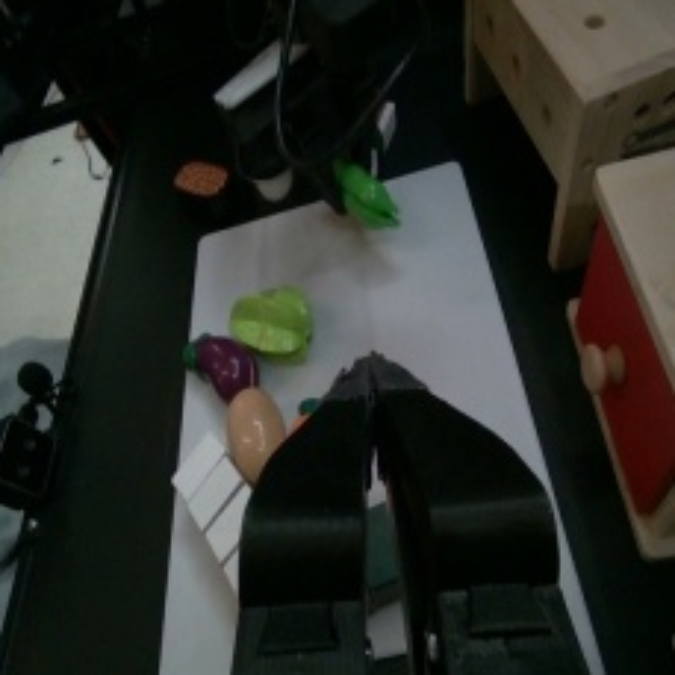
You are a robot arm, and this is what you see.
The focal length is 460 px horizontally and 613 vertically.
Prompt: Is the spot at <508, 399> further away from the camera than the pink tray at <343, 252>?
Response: not in frame

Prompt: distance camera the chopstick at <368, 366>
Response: no chopstick in view

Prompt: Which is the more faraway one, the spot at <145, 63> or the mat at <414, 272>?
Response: the spot at <145, 63>

